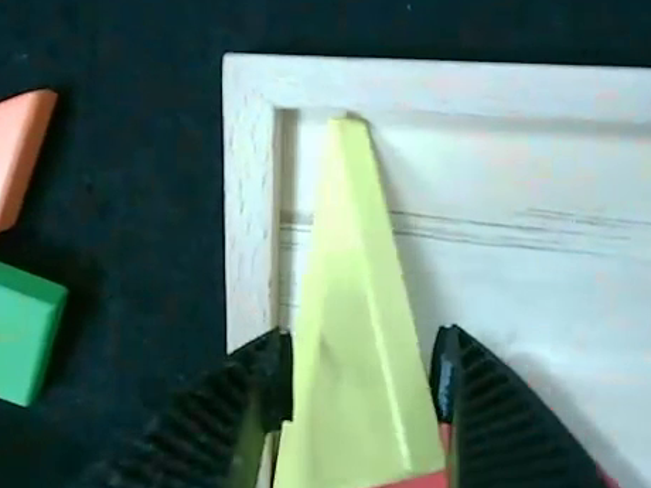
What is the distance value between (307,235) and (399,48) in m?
0.043

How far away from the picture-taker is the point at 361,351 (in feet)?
0.417

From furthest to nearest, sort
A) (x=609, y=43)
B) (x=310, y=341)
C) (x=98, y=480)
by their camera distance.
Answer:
(x=310, y=341) → (x=609, y=43) → (x=98, y=480)

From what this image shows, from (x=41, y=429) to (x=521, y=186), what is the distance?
137mm

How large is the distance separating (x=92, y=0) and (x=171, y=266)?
0.059 m

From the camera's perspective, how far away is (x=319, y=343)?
0.140 metres

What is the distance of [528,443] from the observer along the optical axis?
0.098m

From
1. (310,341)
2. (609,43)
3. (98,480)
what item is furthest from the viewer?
(310,341)

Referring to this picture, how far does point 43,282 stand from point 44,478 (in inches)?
2.40

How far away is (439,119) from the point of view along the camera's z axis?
12.8 centimetres

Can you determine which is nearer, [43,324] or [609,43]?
[609,43]

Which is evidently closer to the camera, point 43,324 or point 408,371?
point 408,371

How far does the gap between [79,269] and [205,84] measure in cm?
5.5

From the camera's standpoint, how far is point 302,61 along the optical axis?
130mm

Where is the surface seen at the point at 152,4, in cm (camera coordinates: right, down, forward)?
(-3.6, -4.9, 13.6)

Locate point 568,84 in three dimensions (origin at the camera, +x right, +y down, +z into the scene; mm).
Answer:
(46, -30, 122)

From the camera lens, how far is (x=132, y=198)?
148 millimetres

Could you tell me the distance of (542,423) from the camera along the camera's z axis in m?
0.103

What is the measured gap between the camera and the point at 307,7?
0.427 feet

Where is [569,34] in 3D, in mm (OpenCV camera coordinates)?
(46, -40, 123)

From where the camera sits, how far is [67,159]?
5.86 inches

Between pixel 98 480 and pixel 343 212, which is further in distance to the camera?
pixel 343 212

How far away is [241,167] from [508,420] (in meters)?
0.074
